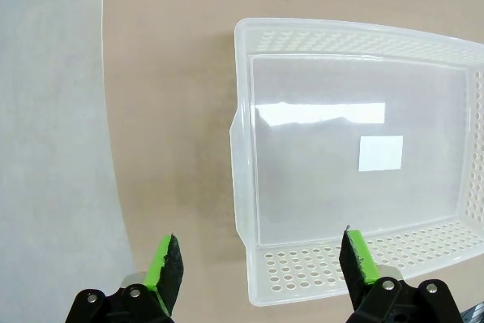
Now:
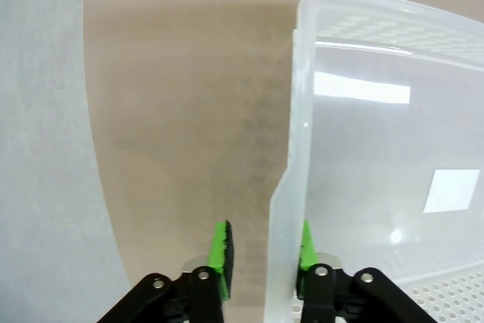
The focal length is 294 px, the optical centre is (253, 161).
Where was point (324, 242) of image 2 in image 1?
[282, 198]
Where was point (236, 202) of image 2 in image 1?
[213, 169]
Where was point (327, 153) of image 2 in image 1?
[273, 128]
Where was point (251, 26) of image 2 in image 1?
[216, 49]
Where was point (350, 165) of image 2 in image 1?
[291, 136]
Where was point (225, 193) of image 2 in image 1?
[206, 162]
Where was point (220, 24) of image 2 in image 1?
[197, 49]
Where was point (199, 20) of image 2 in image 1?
[183, 47]
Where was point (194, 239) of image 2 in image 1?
[185, 201]
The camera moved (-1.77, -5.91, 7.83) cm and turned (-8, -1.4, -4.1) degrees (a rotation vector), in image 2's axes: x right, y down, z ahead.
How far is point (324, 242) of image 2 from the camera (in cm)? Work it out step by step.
Same point in image 1: (282, 198)
Lens distortion: small
Corrected for the turn = (282, 198) rotated by (8, 1.4, 4.1) degrees = (288, 159)
Disparity in y = 159 - 242 = -83 px
Pixels from centre = 159 - 161 = -2 px
Depth = (focal length · move down - pixels from centre · move ahead) / disparity = (294 · (-5.91) - (-2) · 7.83) / (-83) = (-1737.54 - (-15.66)) / (-83) = -1721.88 / (-83) = 20.7 cm
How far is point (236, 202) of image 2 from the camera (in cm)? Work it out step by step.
Same point in image 1: (213, 169)
Lens distortion: small
Corrected for the turn = (213, 169) rotated by (8, 1.4, 4.1) degrees = (221, 125)
Disparity in y = 125 - 202 = -77 px
Pixels from centre = 125 - 161 = -36 px
Depth = (focal length · move down - pixels from centre · move ahead) / disparity = (294 · (-5.91) - (-36) · 7.83) / (-77) = (-1737.54 - (-281.88)) / (-77) = -1455.66 / (-77) = 18.9 cm
